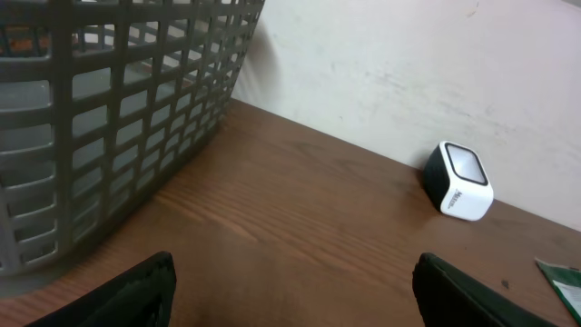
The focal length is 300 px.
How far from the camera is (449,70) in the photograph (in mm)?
534

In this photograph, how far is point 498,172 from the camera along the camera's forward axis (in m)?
0.612

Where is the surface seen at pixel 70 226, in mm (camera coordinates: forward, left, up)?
(189, 144, -41)

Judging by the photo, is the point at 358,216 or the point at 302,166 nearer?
the point at 358,216

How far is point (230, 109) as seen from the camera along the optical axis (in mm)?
574

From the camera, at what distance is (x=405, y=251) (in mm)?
390

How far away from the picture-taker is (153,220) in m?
0.300

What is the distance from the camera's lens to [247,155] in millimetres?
456

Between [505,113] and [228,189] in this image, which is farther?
[505,113]

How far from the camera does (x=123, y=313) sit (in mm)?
69

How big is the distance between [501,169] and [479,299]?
2.198 feet

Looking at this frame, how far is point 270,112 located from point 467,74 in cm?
38.2

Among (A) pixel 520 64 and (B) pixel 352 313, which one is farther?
(A) pixel 520 64

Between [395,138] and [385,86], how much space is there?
0.112 meters

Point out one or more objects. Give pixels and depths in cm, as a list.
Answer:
- plain off-white wall (390, 63): 54.5 cm
- boxy white scanner (458, 182): 48.3 cm

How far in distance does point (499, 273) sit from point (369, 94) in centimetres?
36.5

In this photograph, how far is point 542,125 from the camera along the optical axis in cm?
55.4

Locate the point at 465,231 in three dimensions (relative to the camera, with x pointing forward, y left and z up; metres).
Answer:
(0.481, -0.283, -0.111)
